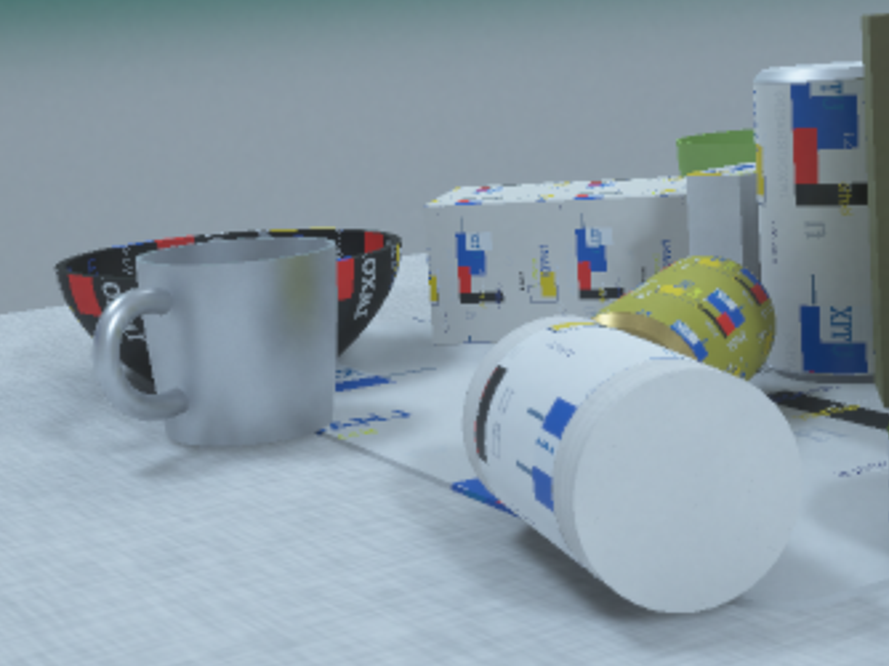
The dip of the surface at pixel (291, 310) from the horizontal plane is 86°.
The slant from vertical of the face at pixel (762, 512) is 0°.
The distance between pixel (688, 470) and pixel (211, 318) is 24 cm.
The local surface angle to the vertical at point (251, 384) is 6°.
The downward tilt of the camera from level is 10°.
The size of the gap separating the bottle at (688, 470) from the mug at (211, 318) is 10 cm.
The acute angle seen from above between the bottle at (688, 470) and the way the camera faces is 16°.
